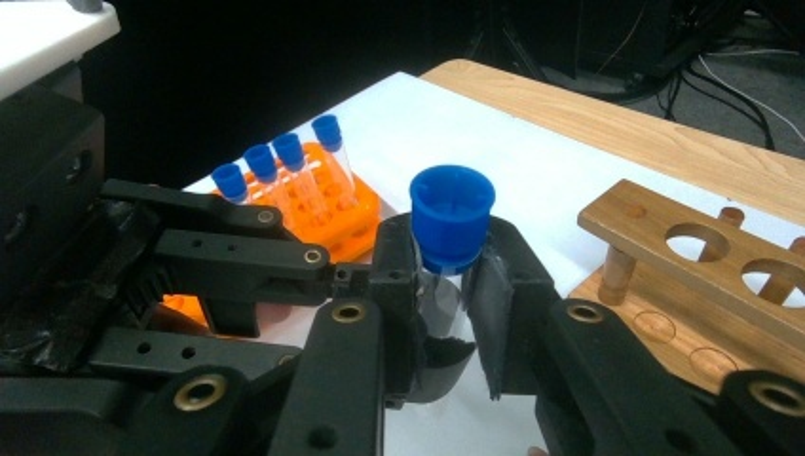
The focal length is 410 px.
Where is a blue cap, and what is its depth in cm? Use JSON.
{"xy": [452, 217], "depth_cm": 6.6}
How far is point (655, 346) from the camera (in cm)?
21.5
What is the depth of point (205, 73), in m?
0.839
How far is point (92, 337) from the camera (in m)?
0.095
